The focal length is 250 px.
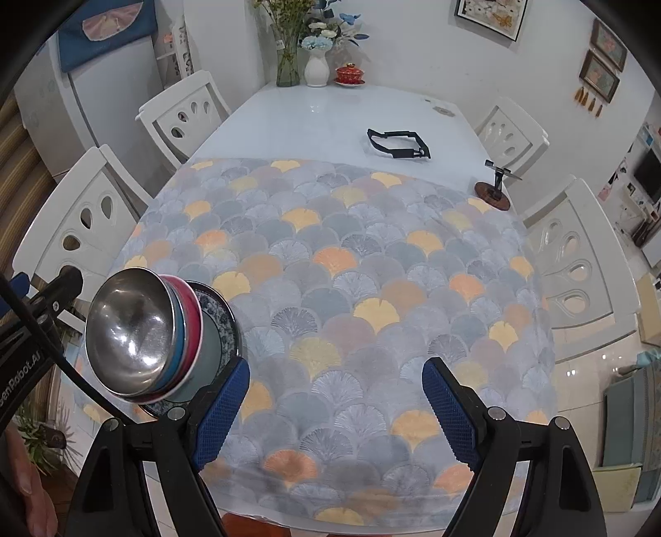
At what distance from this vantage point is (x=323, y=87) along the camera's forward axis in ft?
2.35

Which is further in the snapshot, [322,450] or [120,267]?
[120,267]

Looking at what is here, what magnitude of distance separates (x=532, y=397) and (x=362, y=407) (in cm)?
25.0

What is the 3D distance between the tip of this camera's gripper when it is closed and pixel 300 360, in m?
0.16

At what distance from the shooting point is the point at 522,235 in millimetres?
386

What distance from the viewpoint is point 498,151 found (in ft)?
1.95

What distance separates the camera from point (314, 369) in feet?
0.90

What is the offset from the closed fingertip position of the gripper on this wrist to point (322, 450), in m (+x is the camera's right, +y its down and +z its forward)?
(-0.012, 0.133, 0.104)

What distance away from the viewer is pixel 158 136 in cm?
45.0

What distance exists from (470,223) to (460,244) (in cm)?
6.3

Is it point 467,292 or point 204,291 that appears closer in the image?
point 204,291

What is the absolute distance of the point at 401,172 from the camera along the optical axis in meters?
0.46

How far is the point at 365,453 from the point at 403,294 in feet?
0.66

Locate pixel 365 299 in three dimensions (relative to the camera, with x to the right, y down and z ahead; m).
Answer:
(0.042, 0.010, 0.318)

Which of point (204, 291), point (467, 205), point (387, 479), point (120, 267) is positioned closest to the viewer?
point (387, 479)

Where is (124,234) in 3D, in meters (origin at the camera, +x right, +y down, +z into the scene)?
(-0.483, -0.134, 0.435)

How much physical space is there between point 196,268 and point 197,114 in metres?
0.61

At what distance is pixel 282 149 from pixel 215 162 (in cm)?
14.8

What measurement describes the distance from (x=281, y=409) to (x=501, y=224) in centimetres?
48.0

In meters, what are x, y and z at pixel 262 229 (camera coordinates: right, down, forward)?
(-0.105, -0.095, 0.364)

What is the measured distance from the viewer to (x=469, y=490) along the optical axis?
0.146 ft

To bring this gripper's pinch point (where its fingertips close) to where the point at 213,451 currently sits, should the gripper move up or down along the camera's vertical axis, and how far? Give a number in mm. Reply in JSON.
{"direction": "down", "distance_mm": 19}

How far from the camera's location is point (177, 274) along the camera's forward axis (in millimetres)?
324

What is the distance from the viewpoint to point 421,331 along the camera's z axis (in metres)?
0.30

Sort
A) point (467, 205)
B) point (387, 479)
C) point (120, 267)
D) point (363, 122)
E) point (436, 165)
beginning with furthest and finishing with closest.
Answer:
point (363, 122)
point (436, 165)
point (467, 205)
point (120, 267)
point (387, 479)

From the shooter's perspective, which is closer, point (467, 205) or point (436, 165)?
point (467, 205)

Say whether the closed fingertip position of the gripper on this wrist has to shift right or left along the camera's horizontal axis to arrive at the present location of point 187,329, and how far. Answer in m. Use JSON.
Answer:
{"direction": "left", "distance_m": 0.126}
